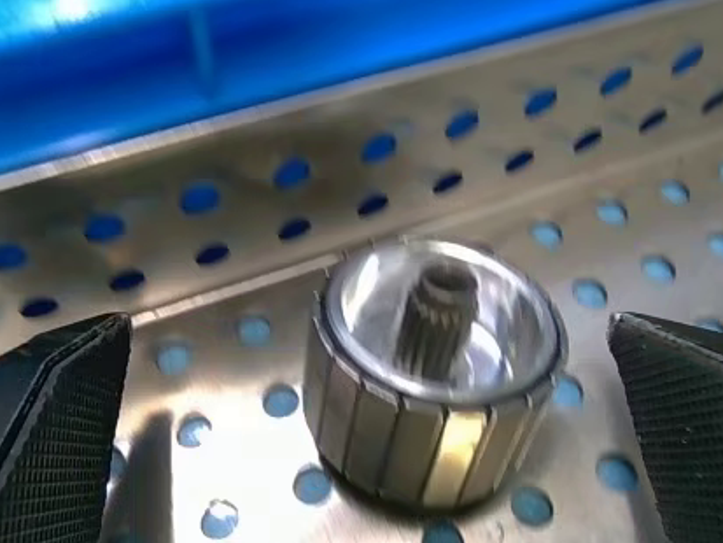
<question>Distance of point (240, 472) from the lens in centimeters? Reply in plain English.</question>
<answer>Somewhere near 10.7 cm.</answer>
<question>7 cm: is point (69, 232) farther than that from the camera?</question>
<answer>Yep.</answer>
<question>what is distance of point (219, 500) to the camera
(in centimeters) Reply in plain English.</question>
<answer>Its depth is about 10.4 cm.</answer>
<question>What depth does the camera see point (597, 260) at in centimeters? Reply in plain English.</question>
<answer>It's roughly 13.8 cm from the lens.</answer>
<question>What's the z-distance of point (578, 51) from the camera in centimeters? Reply in plain English.</question>
<answer>Looks like 11.3 cm.</answer>
<question>Checking: how far is point (55, 338) from my camera right now in centimeters? Reply in plain English.</question>
<answer>Somewhere near 8.4 cm.</answer>
